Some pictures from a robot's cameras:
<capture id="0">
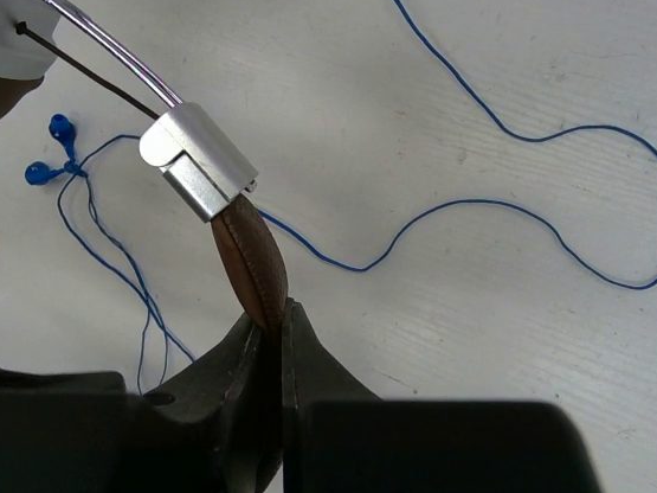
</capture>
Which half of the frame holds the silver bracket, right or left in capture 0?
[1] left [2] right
[1] left
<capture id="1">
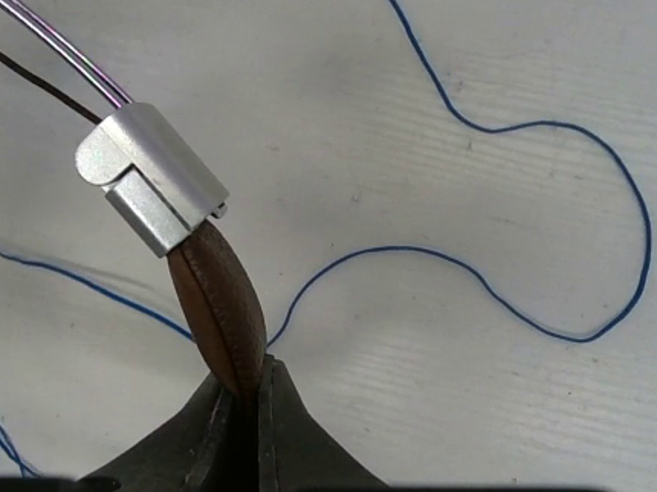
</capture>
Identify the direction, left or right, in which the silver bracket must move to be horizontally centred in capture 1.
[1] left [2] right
[2] right
